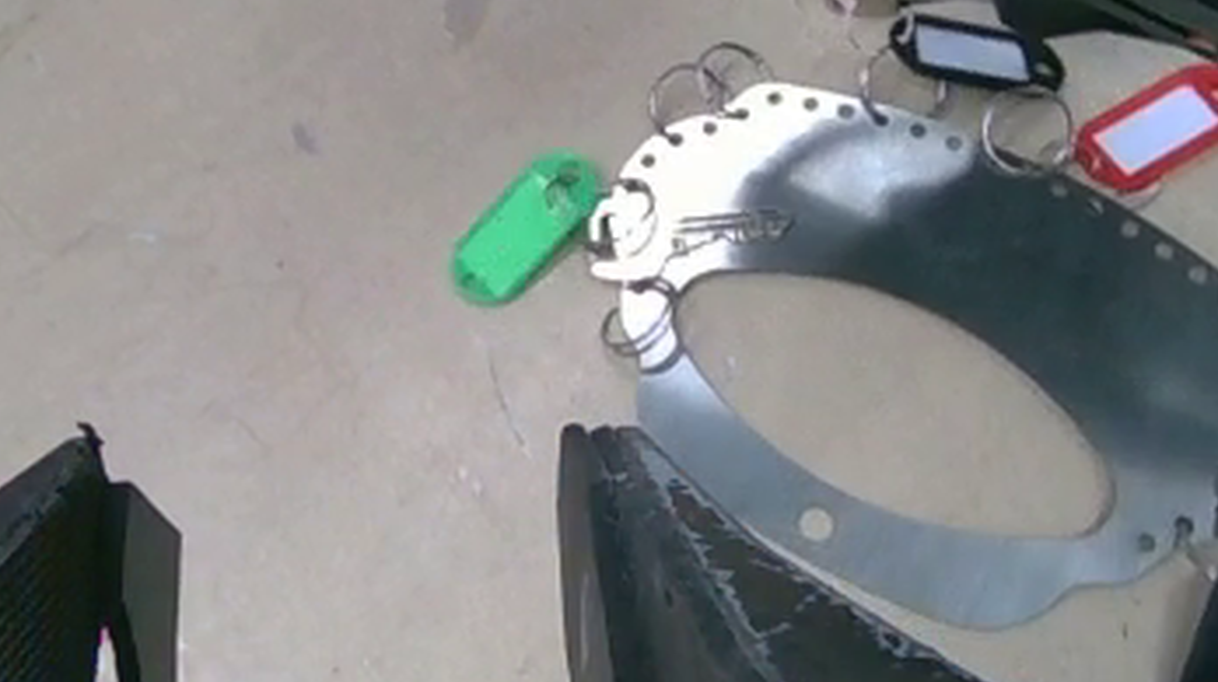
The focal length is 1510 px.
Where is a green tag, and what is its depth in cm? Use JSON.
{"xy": [530, 222], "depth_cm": 40.5}
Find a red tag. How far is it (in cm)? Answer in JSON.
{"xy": [1181, 117], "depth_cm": 39.0}
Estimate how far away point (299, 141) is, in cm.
43.6
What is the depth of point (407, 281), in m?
0.411
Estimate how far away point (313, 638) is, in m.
0.374
